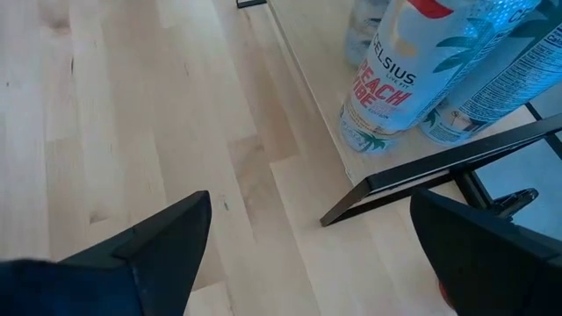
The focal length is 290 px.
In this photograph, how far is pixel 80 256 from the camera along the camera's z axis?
0.06 metres

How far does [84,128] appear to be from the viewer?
400mm

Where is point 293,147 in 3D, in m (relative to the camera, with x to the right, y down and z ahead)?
(0.019, -0.016, 0.410)

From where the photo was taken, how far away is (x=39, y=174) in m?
0.37

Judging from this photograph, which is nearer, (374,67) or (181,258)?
(181,258)

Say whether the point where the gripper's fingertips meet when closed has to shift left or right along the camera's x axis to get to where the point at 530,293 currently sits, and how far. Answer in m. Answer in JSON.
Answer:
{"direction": "right", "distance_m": 0.043}

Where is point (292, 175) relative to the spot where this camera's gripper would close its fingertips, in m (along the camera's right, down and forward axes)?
(0.007, 0.006, 0.285)

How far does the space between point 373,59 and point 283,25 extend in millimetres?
157

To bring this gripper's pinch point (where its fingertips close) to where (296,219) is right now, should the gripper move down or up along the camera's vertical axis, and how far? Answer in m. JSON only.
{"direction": "down", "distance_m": 0.062}

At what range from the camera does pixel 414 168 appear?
0.21 metres

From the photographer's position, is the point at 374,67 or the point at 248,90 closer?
the point at 374,67

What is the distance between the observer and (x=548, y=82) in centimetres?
16.8

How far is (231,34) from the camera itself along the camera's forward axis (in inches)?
18.86

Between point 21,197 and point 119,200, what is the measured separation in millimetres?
123

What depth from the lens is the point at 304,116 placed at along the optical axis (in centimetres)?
42.9

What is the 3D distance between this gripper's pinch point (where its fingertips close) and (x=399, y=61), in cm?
10.6

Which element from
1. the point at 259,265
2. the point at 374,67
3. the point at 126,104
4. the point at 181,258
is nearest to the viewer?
the point at 181,258

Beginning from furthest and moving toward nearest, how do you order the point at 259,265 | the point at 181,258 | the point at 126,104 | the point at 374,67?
the point at 126,104 → the point at 259,265 → the point at 374,67 → the point at 181,258

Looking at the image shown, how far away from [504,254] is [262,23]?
50.3cm

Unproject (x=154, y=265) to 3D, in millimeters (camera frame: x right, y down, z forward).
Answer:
(-31, 26, 69)

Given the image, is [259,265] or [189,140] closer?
[259,265]

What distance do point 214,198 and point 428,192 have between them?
309 mm

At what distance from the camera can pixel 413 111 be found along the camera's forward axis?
188 millimetres

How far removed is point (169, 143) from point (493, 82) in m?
0.36

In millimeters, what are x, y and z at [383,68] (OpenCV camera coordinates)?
(62, -54, 173)

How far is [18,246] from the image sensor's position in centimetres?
34.0

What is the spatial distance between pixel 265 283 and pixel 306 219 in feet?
0.30
